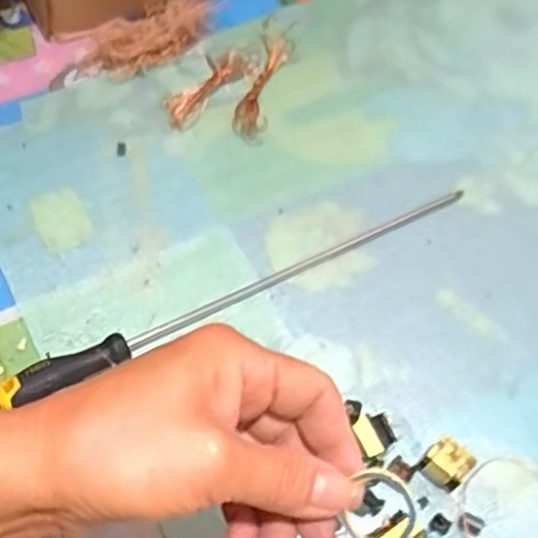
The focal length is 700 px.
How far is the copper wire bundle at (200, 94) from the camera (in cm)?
61.8
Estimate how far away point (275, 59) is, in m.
0.612
